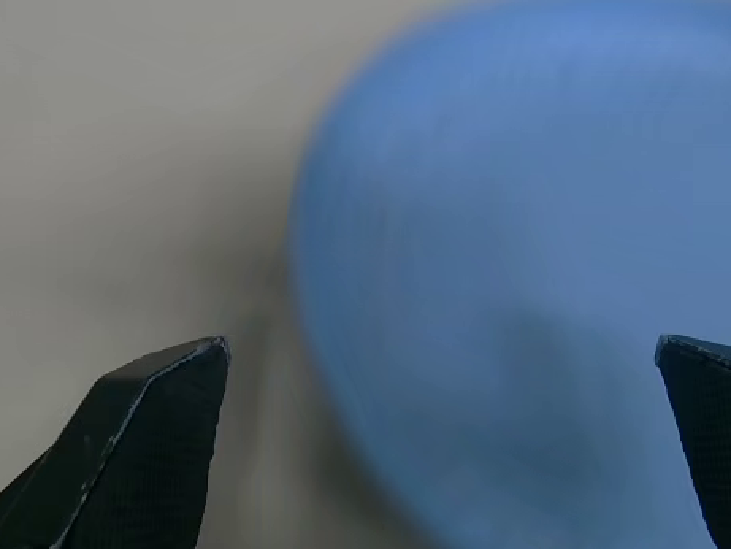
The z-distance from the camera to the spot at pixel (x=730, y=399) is 0.079 metres.
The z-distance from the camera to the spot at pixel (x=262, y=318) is 0.131 metres.
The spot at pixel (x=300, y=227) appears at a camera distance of 0.141 metres.
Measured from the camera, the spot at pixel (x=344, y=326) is 0.128 metres away.
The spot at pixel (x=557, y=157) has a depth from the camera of 0.167 metres.
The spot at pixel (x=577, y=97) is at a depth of 0.181 metres.
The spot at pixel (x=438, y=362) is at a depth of 0.124 metres.
